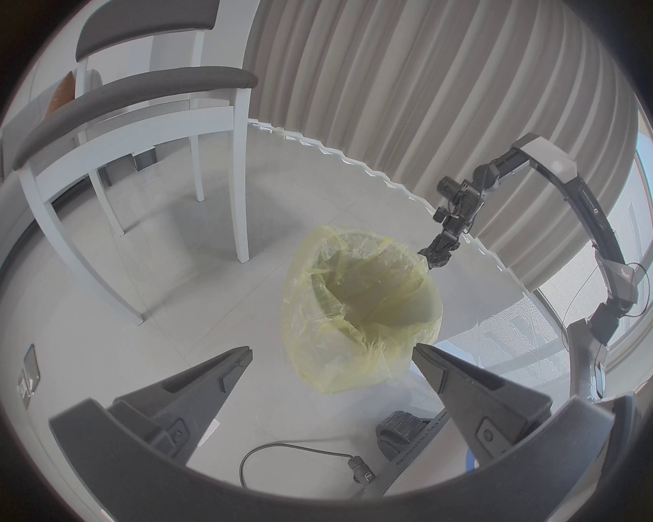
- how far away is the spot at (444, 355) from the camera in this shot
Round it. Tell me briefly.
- Roughly 7cm.
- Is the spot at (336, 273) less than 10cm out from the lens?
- Nope.
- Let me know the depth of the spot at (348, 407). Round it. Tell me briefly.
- The camera is 33cm from the spot at (348, 407).
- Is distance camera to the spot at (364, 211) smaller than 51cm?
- Nope.
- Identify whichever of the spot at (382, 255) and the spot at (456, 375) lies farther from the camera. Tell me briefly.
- The spot at (382, 255), I'd say.
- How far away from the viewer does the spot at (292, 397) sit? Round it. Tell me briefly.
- The depth is 32cm.
